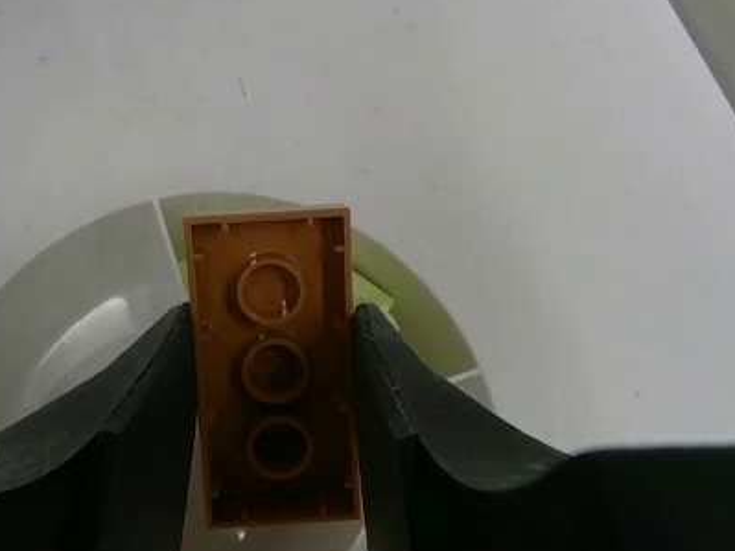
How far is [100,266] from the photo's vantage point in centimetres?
20.4

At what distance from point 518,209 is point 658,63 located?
0.144 metres

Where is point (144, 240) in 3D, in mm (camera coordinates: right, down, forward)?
(-63, -10, 202)

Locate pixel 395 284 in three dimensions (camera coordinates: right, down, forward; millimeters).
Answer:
(8, 3, 218)

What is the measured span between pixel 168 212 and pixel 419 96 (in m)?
0.188

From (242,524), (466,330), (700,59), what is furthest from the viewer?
(700,59)

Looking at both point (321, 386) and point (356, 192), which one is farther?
point (356, 192)

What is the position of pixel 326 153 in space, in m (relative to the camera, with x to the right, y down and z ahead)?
(-0.019, -0.056, 0.330)

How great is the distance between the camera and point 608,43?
41.2 centimetres

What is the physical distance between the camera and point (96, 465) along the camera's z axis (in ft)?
0.247

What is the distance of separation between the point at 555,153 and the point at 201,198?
0.723ft

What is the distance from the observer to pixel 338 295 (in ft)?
0.462

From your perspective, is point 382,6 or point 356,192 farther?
point 382,6

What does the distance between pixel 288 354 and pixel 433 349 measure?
3.17 inches

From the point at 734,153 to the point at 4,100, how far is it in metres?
0.372

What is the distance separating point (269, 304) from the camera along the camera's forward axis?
139 mm

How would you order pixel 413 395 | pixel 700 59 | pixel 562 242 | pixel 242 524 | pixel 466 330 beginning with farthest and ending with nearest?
pixel 700 59
pixel 562 242
pixel 466 330
pixel 242 524
pixel 413 395

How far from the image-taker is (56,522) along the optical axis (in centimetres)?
6.3

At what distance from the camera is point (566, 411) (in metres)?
0.322

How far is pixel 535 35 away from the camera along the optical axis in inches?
15.61

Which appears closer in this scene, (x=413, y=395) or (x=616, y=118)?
(x=413, y=395)

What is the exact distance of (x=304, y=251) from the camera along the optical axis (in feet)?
0.457

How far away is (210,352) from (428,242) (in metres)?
0.202
